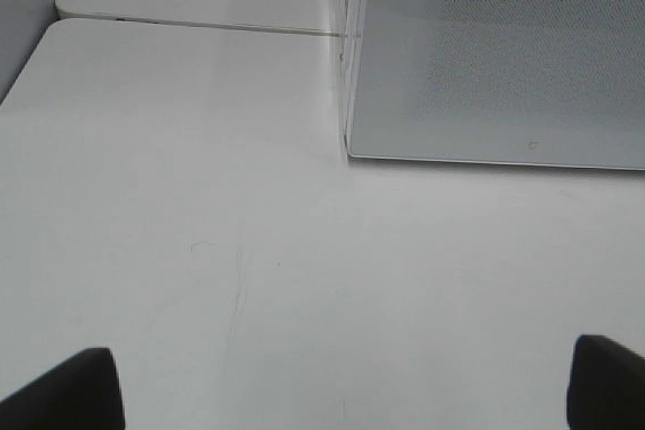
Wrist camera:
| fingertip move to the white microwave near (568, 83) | 19 cm right; 3 cm up; 39 cm forward |
